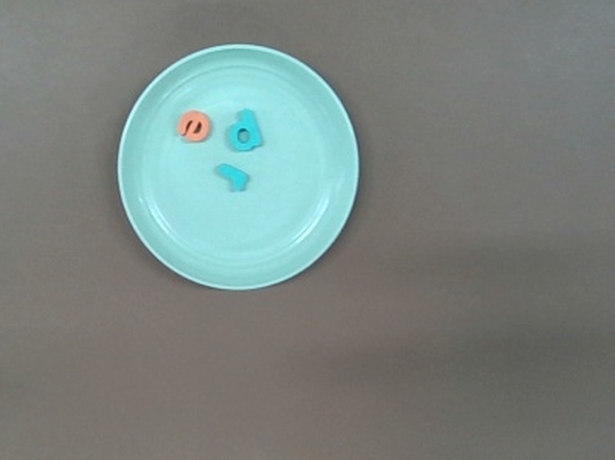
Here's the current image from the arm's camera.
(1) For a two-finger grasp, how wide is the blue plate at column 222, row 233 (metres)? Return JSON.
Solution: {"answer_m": 0.196}
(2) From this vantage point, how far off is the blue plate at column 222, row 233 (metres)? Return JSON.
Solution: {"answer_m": 0.525}
